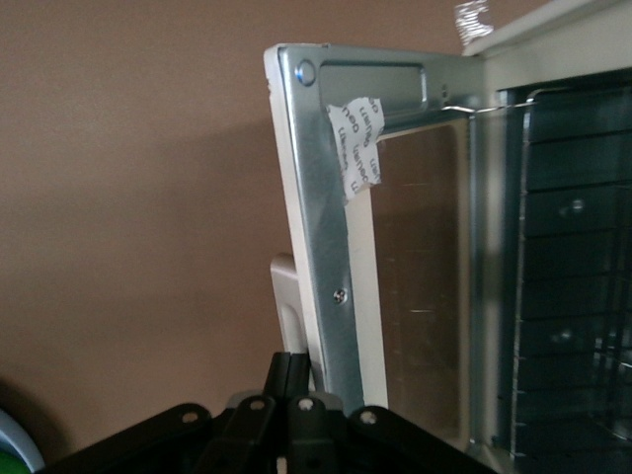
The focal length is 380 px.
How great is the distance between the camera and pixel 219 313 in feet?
1.029

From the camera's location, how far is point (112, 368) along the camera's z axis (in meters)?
0.332

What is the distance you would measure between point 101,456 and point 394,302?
20.3 centimetres

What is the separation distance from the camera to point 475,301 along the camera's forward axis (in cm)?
25.8

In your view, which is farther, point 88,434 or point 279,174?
point 88,434

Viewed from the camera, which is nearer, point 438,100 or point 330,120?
point 330,120

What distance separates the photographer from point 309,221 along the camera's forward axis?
13.3 centimetres

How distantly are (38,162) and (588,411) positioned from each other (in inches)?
16.56

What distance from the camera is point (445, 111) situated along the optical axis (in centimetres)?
18.6

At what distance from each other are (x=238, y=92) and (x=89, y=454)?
0.760ft

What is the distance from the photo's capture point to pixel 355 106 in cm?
14.2

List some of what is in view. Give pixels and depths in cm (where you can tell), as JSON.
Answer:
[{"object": "pale handle", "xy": [283, 297], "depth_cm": 17.5}, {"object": "oven", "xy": [568, 247], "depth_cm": 21.9}, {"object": "glass", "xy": [415, 286]}]

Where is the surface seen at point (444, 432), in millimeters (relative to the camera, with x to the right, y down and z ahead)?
(95, 148, 287)

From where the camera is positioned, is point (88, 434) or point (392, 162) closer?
point (392, 162)

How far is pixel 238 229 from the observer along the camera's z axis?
0.292 metres

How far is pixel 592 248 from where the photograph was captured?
0.217 meters

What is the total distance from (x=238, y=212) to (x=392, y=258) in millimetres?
119

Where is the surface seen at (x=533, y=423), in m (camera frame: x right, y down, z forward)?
(0.144, 0.125, 0.254)
